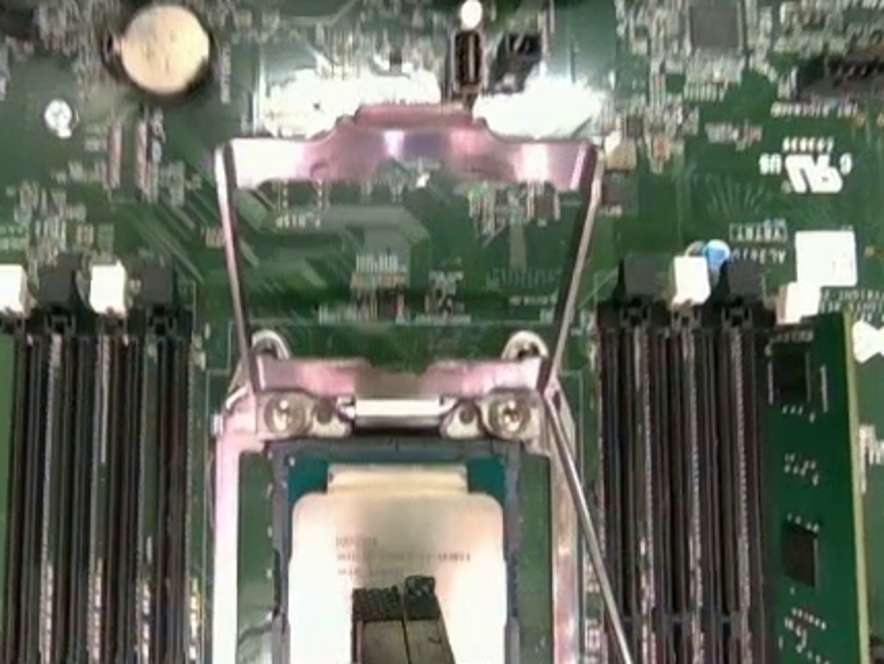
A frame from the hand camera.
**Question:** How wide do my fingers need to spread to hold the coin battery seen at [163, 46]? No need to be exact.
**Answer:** 2 cm wide.

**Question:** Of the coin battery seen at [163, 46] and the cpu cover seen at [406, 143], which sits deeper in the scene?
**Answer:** Farther: the coin battery

